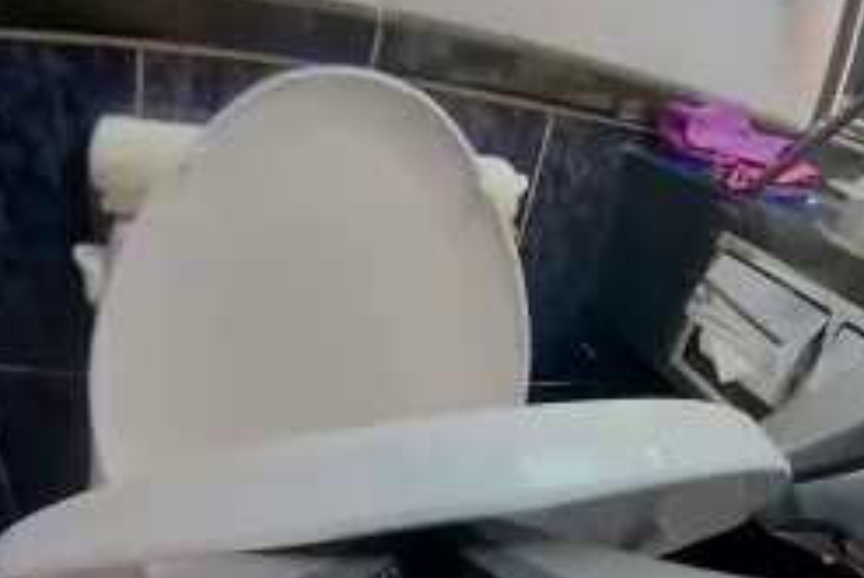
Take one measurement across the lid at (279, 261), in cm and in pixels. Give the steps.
True size ~ 30.4 cm
Edge pixels: (107, 295), (501, 219)
Size in the image = sqrt((501 - 107)**2 + (295 - 219)**2) = 401 px
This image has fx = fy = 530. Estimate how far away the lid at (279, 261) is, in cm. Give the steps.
Distance = focal length * true size / size in the image = 530 * 30.4 / 401 = 40.2 cm
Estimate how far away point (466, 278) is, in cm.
42.9
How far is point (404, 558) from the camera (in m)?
0.09
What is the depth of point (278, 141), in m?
0.37
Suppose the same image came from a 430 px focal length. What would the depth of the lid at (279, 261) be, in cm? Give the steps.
Distance = focal length * true size / size in the image = 430 * 30.4 / 401 = 32.6 cm
